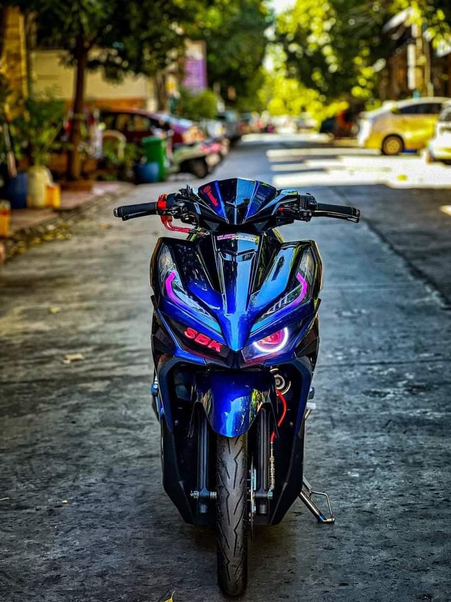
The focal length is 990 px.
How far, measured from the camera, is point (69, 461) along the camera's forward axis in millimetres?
5062

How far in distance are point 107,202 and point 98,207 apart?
0.92 m

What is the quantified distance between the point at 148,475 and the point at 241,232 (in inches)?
64.5

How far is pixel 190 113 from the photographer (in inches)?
1614

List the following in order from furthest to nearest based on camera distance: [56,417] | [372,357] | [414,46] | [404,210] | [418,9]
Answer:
[414,46]
[418,9]
[404,210]
[372,357]
[56,417]

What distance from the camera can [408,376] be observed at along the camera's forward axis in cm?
637

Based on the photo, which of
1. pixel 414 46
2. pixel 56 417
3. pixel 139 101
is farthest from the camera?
pixel 414 46

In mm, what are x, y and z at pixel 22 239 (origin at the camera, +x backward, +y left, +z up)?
(-14266, 2915, 879)

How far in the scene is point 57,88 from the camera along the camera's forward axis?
71.5 feet

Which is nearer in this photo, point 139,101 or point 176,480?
point 176,480

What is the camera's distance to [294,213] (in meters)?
3.79

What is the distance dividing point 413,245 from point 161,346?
8752mm

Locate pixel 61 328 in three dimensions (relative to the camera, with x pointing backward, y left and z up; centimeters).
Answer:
(-823, 136, -23)

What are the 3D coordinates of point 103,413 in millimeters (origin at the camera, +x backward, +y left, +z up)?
(-5855, 719, -664)

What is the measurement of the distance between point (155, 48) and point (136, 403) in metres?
18.9

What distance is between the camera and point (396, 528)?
4094 millimetres

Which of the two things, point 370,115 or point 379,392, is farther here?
point 370,115

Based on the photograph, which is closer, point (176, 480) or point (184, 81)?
point (176, 480)

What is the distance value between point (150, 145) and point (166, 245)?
20.8m

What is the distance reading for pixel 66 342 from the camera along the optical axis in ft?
25.4

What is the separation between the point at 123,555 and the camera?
3.94 meters

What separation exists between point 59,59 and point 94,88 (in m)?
1.65

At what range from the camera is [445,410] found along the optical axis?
18.6ft
